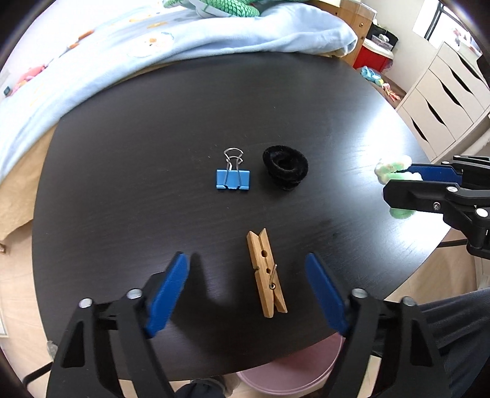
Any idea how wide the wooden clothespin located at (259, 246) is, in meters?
0.014 m
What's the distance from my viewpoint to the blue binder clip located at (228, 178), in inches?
5.7 in
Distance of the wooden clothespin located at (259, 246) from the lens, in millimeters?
124 mm
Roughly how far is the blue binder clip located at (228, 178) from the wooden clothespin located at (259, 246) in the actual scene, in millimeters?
57 mm
